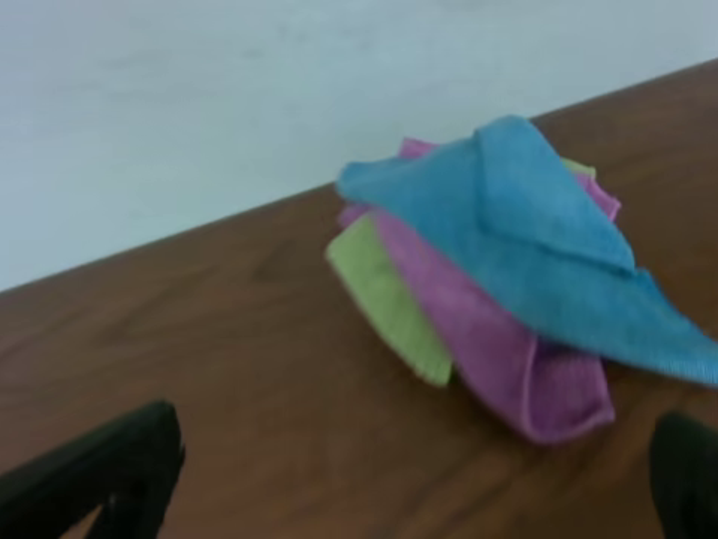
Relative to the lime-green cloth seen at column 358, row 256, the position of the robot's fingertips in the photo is lower.
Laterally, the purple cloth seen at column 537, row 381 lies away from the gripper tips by 7.8 cm right.
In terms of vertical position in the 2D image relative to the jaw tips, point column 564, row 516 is further down.
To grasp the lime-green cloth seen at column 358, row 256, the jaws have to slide left.
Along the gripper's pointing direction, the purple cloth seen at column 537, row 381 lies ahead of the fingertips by 17.7 cm.
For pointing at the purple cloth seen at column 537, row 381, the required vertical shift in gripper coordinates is down.
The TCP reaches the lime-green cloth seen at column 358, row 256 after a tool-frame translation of 4.0 cm left, 6.9 cm down and 25.3 cm forward.
